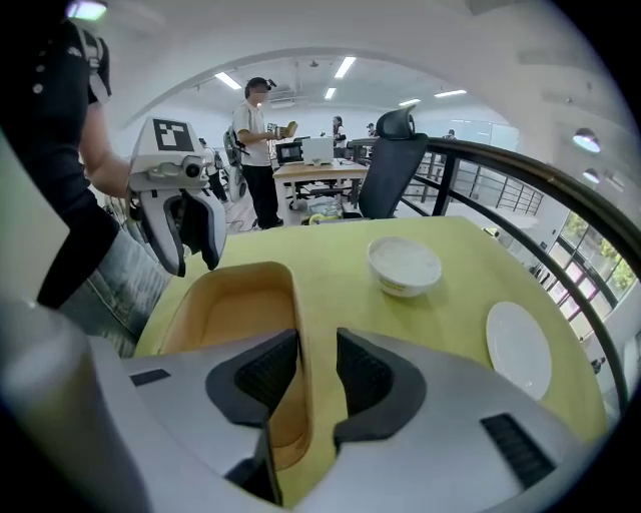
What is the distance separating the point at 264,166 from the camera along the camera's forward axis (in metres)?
1.29

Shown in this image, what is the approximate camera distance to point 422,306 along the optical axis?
0.569ft

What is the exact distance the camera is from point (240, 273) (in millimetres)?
152

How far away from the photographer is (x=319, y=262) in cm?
25.8

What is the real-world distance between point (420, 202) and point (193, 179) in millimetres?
2881

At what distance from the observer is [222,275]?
152 millimetres

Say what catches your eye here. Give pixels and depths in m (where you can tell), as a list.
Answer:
- railing (541, 179)
- standing person (259, 139): 1.092 m

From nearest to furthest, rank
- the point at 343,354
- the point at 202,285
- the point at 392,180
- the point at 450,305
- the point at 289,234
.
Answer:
the point at 343,354 < the point at 202,285 < the point at 450,305 < the point at 289,234 < the point at 392,180

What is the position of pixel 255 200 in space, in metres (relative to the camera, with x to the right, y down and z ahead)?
(-0.654, -0.551, 1.477)

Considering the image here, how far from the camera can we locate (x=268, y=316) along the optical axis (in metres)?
0.15

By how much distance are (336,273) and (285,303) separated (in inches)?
4.02

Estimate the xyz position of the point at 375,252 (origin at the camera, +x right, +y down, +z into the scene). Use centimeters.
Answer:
(7.9, 0.0, 20.3)

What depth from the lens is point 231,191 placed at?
137.4 cm

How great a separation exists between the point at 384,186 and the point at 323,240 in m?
0.67

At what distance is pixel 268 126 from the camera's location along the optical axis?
1092mm

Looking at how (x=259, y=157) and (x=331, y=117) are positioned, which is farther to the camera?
(x=331, y=117)

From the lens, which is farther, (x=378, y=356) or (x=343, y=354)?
(x=343, y=354)
